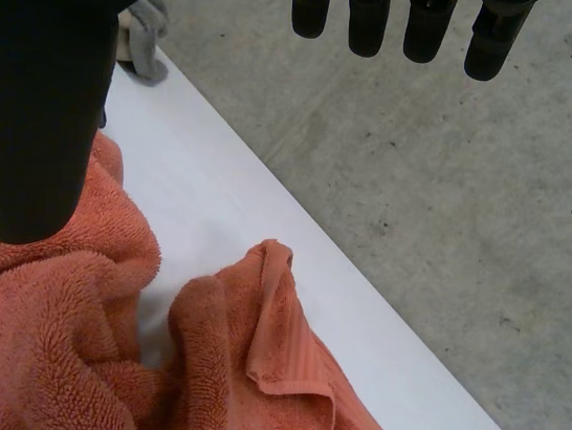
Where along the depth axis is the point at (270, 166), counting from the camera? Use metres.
0.681 m
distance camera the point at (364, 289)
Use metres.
0.605 m
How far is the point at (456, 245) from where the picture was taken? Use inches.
22.3 in
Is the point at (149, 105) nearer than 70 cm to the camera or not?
yes
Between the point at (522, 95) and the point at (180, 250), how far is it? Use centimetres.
45.6 cm
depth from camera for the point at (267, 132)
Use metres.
0.680 m
